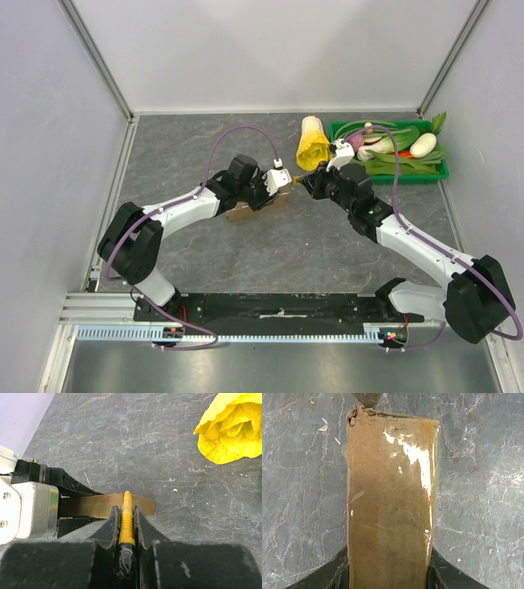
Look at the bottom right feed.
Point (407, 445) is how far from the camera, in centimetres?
About 10.0 cm from the camera.
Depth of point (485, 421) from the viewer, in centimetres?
About 22.2 cm from the camera.
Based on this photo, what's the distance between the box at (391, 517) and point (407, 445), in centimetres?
That's roughly 2.7 cm.
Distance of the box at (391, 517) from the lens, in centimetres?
Roughly 9.9 cm.
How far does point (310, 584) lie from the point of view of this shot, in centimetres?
8.4 cm.
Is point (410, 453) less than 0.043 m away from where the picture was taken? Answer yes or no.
no
